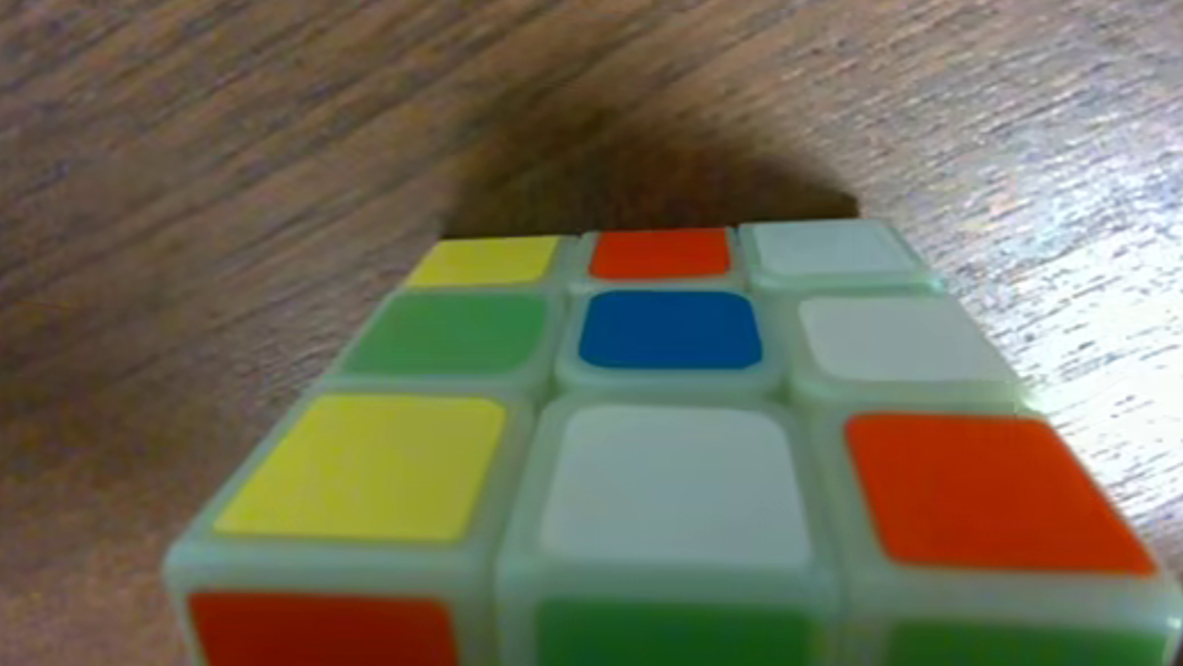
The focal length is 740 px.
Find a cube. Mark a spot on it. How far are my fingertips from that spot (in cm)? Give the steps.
Where the fingertips would meet: at (643, 542), depth ≈ 9.5 cm
Cube: at (664, 569), depth ≈ 4.6 cm
Ahead = object depth - fingertip depth = 4.6 - 9.5 = -4.9 cm
Right of the fingertips ≈ 0.1 cm
Down from the fingertips ≈ -1.6 cm
Total distance = √(ahead² + right² + down²) = √((-4.9)² + 0.1² + (-1.6)²) = 5.2 cm
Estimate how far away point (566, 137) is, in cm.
8.7
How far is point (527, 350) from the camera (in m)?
0.07
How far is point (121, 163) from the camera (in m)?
0.09
